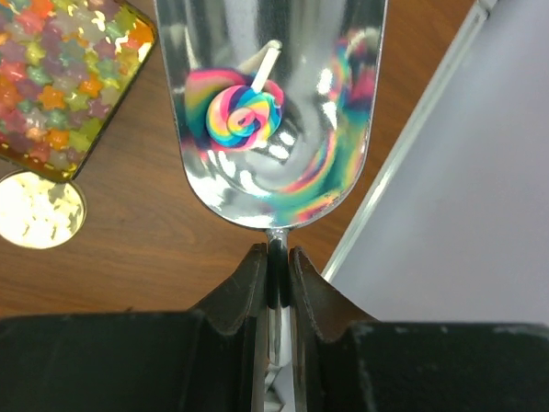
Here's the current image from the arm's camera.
From where the camera is, is the spot at (x=41, y=3) the more distant one compared to the spot at (x=245, y=102)? Yes or no? -> yes
Determine whether the spot at (x=108, y=190) is positioned at a distance of less than 270 mm from the camera. Yes or no? -> no
When you look at this picture and think about how far things are from the camera, which would you say is nearer, the spot at (x=506, y=200) or the spot at (x=161, y=394)? -> spot at (x=161, y=394)
distance the spot at (x=455, y=142) and the spot at (x=245, y=102)
Report lengths in mm. Digits only. -> 480
Need depth of the spot at (x=455, y=142) from the camera. Report lengths in mm. Digits only. -> 503
What's the distance from my viewpoint to the spot at (x=325, y=314) in mm? Digits only. -> 77
How far is it from the spot at (x=161, y=394) over to the spot at (x=506, y=200) in mm? Digits only. -> 470
Give the 3D distance separating the spot at (x=108, y=190) and the spot at (x=325, y=314). Report lengths in mm. Digits only. -> 372
